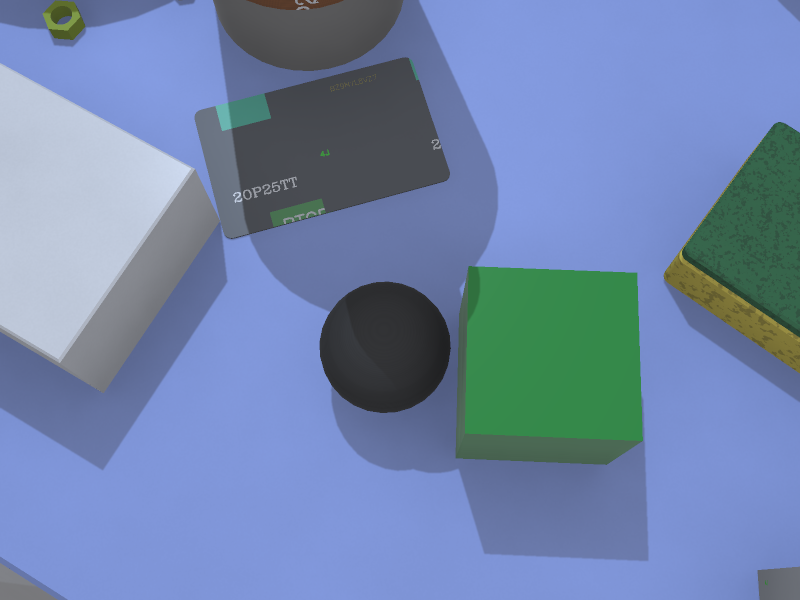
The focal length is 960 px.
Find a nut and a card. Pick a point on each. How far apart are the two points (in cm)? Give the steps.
Nut: pixel (61, 12), depth ≈ 37.3 cm
Card: pixel (320, 147), depth ≈ 35.8 cm
Offset in the image plane ≈ 11.6 cm
Depth offset = 37.3 - 35.8 = 1.5 cm
Total distance = √(offset in the image plane² + depth offset²) = √(11.6² + 1.5²) = 11.7 cm
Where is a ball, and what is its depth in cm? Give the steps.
Pixel: (385, 347)
Edges: (338, 301), (430, 393)
Apparent size = √((430 - 338)² + (393 - 301)²) = 130 px
Actual size ≈ 4.1 cm
Distance from the camera = focal length × actual size / apparent size = 960 × 4.1 / 130 = 30.3 cm
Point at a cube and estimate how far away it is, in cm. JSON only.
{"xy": [548, 366], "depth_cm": 28.1}
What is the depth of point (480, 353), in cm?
28.2
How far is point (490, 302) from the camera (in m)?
0.287
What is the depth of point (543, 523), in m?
0.318
